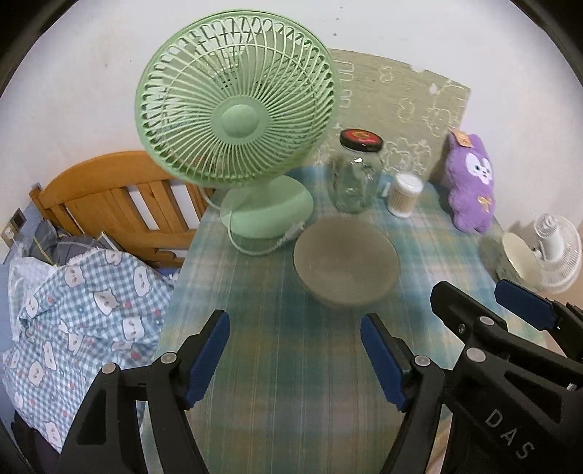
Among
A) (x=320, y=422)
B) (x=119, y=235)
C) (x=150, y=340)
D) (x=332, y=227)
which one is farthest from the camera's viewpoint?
(x=119, y=235)

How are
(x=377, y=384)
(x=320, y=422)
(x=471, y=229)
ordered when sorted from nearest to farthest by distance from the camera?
(x=320, y=422), (x=377, y=384), (x=471, y=229)

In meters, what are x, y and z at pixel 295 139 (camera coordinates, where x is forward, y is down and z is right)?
(0.212, -0.119, 0.001)

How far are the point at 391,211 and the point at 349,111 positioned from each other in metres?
0.217

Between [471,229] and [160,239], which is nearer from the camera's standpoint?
[471,229]

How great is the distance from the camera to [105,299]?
0.496 m

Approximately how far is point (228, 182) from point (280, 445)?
30.7 cm

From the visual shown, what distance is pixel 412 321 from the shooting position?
0.885 ft

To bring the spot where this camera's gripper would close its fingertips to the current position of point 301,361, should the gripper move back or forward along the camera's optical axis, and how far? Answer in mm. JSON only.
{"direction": "forward", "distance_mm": 114}

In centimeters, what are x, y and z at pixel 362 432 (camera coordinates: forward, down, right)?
(18.5, 20.2, 7.7)

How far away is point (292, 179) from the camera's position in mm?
437

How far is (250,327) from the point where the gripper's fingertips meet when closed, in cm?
16.3

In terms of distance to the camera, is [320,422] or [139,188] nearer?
[320,422]

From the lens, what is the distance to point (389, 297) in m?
0.296

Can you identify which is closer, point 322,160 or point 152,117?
point 152,117

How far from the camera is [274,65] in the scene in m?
0.144

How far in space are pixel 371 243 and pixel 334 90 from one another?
0.192 metres

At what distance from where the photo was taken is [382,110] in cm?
35.5

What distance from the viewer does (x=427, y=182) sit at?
0.461m

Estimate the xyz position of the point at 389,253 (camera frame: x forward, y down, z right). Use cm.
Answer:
(26.0, -0.1, 11.8)

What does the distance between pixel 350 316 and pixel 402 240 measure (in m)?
0.179

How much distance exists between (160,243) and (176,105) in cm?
62.0

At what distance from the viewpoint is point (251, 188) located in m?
0.372

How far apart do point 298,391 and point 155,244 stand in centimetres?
68.1

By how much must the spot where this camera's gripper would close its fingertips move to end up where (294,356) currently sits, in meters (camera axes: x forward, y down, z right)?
(0.119, 0.087, 0.002)

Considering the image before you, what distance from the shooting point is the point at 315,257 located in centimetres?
26.9

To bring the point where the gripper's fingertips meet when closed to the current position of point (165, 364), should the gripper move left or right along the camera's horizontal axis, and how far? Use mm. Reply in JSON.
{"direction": "left", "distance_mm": 49}
